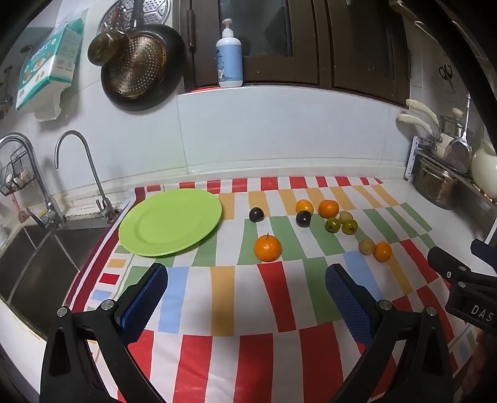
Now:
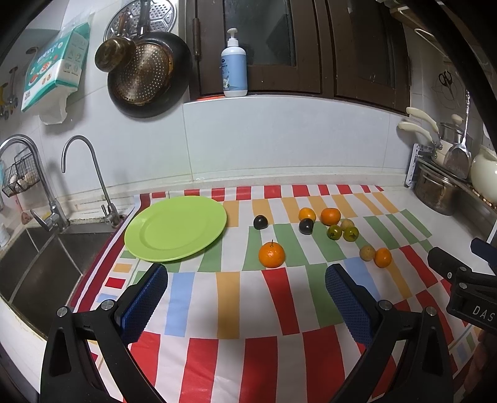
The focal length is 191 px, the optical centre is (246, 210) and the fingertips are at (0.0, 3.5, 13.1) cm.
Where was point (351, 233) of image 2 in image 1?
[350, 226]
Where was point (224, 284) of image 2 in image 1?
[218, 279]
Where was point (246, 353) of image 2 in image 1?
[240, 350]
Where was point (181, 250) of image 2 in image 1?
[175, 244]
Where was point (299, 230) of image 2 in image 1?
[297, 223]
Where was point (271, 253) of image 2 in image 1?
[267, 247]
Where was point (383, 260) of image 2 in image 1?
[383, 254]
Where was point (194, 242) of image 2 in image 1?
[188, 235]
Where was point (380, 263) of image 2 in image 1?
[380, 258]
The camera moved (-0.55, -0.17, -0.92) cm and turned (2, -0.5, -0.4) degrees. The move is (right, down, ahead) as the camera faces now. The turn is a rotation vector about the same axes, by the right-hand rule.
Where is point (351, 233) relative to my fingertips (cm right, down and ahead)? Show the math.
In image 1: (350, 226)
Lens distortion: too large to triangulate
Estimated depth ≈ 30.7 cm
Right of the camera ≈ 19.0 cm
Down from the camera ≈ 4.2 cm
From the fingertips = (right, down, depth) - fingertips = (19.0, 4.2, 30.7) - (0.0, 3.5, 13.1) = (19.0, 0.7, 17.6) cm
Between the fingers? no
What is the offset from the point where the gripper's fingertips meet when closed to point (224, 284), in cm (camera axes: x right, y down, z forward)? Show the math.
In image 1: (218, 279)
Lens distortion: small
Without the rotation = (218, 279) rotated by (-2, 0.5, 0.4) degrees = (219, 286)
Disparity in x = 219 - 224 = -5 px, too small to triangulate
Estimated depth ≈ 26.0 cm
Right of the camera ≈ -3.2 cm
Down from the camera ≈ 10.7 cm
From the fingertips = (right, down, depth) - fingertips = (-3.2, 10.7, 26.0) - (0.0, 3.5, 13.1) = (-3.2, 7.2, 12.9) cm
Between the fingers? no
